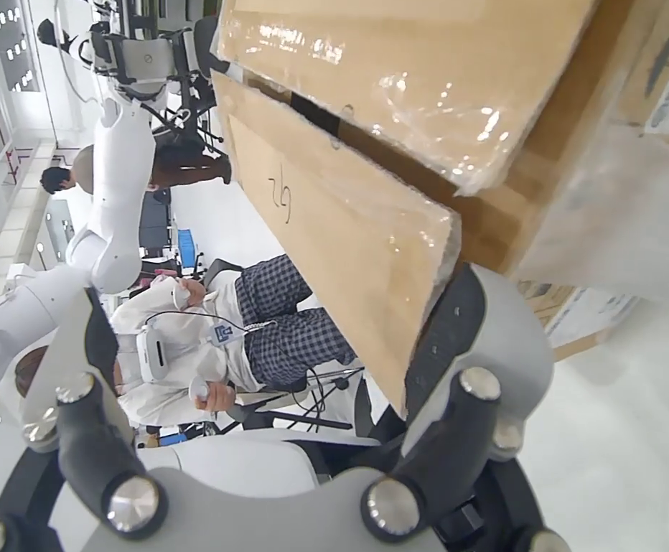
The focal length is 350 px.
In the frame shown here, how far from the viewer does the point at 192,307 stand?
1.128 m

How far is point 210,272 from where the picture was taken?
125.1 centimetres

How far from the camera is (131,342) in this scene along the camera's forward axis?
99.4 centimetres

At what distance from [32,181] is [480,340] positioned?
22.587 ft

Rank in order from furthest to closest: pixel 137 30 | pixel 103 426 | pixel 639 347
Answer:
pixel 137 30, pixel 639 347, pixel 103 426

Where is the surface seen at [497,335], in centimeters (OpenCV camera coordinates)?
(3.8, 1.4, 8.7)

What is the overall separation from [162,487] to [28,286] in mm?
649

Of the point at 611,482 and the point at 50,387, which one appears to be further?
the point at 611,482

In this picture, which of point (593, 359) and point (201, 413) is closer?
point (593, 359)

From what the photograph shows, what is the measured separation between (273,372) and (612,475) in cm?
91.0

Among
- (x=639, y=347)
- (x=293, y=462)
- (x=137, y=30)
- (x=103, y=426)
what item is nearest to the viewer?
(x=103, y=426)

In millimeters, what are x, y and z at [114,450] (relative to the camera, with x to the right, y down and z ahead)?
(-44, 36, 62)

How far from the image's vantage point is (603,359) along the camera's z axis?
25.2 centimetres

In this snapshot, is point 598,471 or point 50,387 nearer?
point 50,387

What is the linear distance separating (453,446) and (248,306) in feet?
3.459

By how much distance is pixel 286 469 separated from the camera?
0.482 metres

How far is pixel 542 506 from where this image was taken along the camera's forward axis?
1.004 ft

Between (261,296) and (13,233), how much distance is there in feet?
18.449

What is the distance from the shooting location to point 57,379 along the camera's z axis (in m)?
0.077

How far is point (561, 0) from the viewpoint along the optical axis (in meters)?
0.082

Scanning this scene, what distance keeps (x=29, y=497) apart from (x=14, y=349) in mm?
608

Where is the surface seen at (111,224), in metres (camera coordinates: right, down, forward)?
(-0.366, -0.082, 0.508)

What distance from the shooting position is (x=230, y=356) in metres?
1.121
